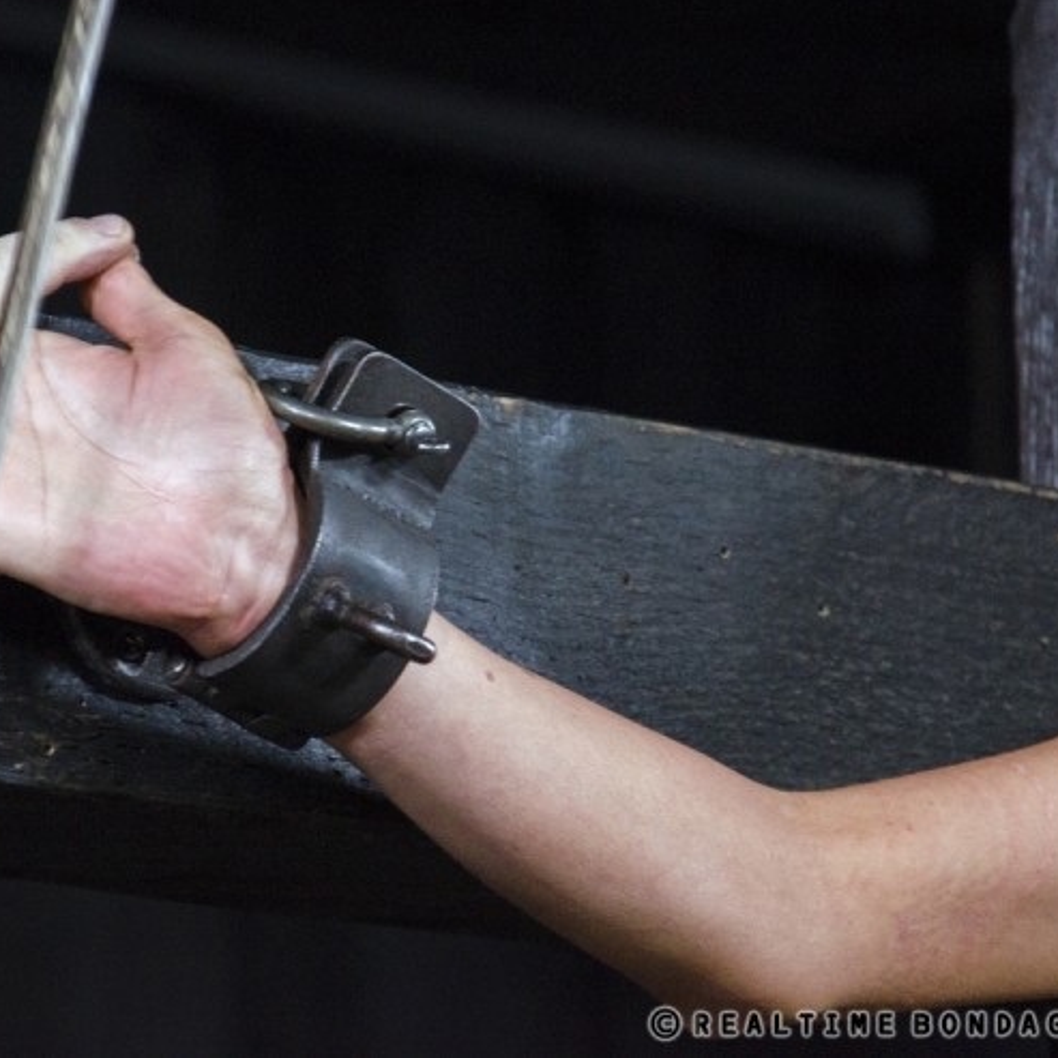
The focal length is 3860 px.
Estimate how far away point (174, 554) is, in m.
1.04
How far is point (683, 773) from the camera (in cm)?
113.1
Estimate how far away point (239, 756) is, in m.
1.10
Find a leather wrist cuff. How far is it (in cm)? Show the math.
Location: (346, 550)
Edge pixels: (286, 743), (406, 365)
Apparent size = √((406 − 286)² + (743 − 365)²) = 397 px
True size ≈ 11.0 cm
Depth = focal length × true size / apparent size = 3860 × 11.0 / 397 = 107.0 cm
